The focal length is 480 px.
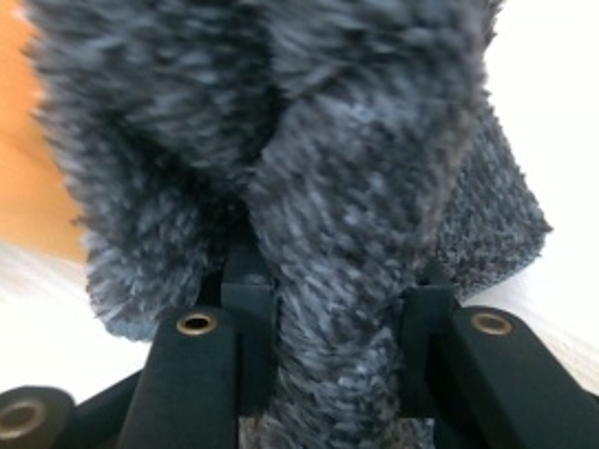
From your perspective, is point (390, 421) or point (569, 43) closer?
point (390, 421)

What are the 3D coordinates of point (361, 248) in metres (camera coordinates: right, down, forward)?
(0.009, 0.003, 0.070)

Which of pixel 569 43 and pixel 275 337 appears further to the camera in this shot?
pixel 569 43

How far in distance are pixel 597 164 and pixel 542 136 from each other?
0.019 meters

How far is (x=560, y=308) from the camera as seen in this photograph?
0.144 m

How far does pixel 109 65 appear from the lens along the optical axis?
61 millimetres

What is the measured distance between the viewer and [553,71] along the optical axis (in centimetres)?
16.0

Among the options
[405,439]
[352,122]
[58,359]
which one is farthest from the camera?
[58,359]

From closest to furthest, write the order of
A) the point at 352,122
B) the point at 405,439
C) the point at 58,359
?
the point at 352,122 < the point at 405,439 < the point at 58,359

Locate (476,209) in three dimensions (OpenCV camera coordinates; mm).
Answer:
(38, -3, 105)

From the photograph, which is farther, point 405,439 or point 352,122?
point 405,439

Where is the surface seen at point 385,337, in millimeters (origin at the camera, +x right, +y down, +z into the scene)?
(14, 18, 77)

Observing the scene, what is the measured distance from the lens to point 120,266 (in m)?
0.083

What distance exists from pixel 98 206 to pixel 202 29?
0.111 ft

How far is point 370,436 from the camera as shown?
0.079 m

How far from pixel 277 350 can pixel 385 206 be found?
30 millimetres

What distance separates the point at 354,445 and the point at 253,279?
31mm

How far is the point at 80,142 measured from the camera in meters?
0.070

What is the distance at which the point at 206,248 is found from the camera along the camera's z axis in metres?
0.091

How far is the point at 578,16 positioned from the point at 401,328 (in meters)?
0.145

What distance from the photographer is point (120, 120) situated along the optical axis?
0.070 m

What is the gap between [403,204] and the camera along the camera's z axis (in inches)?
2.62

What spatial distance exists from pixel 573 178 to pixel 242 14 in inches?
5.15
